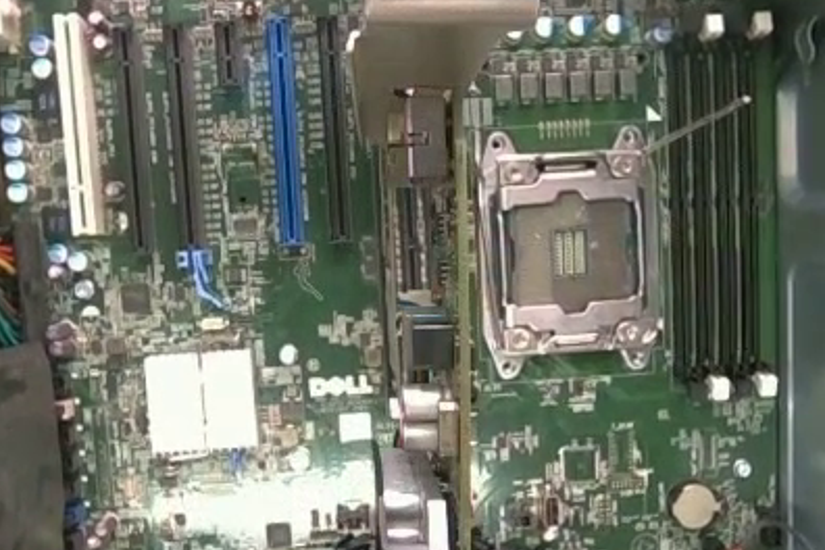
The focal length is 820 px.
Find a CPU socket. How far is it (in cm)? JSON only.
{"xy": [571, 284], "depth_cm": 34.6}
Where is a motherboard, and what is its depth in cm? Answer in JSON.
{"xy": [192, 163], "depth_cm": 32.9}
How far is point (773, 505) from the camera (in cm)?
36.3
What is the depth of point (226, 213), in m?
0.34
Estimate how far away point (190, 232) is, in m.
0.33
